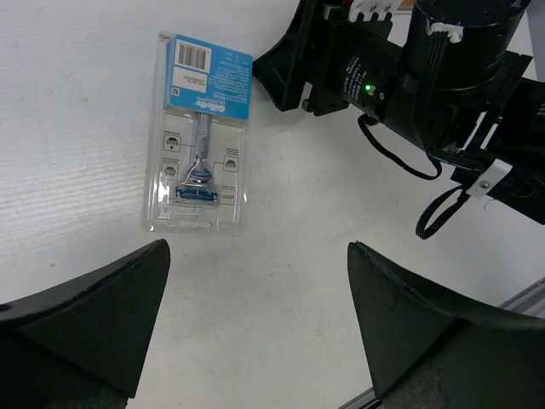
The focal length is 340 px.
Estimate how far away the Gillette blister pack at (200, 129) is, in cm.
33.3
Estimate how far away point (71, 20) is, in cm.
29.3
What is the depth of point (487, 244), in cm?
54.6
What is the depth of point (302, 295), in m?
0.39
